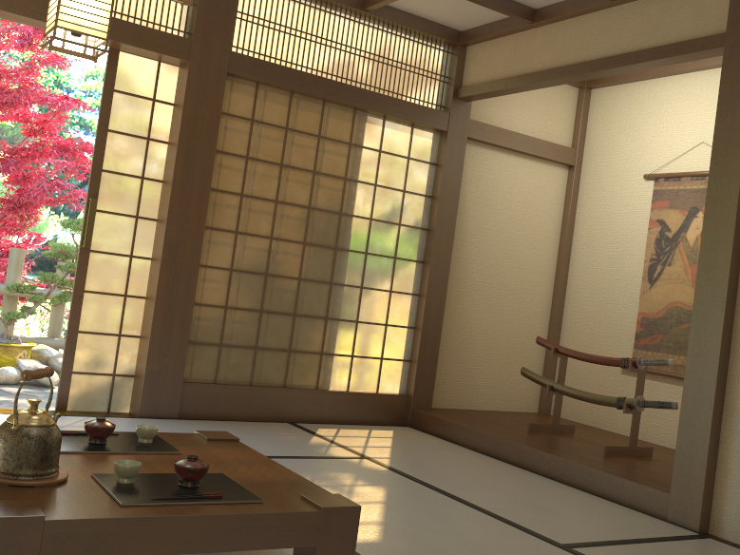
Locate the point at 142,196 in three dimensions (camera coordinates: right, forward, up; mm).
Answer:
(-1441, 5319, 514)

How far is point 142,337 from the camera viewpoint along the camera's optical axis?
5.32 metres

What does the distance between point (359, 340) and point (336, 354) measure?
21 cm

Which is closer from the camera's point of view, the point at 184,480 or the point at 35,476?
the point at 35,476

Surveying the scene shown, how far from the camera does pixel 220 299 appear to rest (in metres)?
5.53

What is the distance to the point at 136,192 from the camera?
530 centimetres

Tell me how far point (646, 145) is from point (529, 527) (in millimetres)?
3746

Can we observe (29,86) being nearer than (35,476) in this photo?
No

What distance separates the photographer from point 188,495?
2.29 meters

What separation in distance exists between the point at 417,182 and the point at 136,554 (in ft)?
14.9

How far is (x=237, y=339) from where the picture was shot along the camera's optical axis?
5607 millimetres

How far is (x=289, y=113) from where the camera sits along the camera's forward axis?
5.70m

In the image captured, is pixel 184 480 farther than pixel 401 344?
No

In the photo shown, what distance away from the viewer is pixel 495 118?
21.8 feet

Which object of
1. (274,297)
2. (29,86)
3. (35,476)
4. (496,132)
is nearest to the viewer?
(35,476)

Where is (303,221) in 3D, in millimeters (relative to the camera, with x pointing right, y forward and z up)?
(-460, 5817, 385)

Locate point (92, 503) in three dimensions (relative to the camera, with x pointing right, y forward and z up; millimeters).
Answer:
(-700, 2144, -569)

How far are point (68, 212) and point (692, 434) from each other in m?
8.92

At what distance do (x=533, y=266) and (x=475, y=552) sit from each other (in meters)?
3.92

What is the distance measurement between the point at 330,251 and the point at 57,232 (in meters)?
6.32

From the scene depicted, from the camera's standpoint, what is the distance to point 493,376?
22.3ft

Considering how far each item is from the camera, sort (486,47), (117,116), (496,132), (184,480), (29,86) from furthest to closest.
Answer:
1. (29,86)
2. (496,132)
3. (486,47)
4. (117,116)
5. (184,480)

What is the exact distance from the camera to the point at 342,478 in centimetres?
429
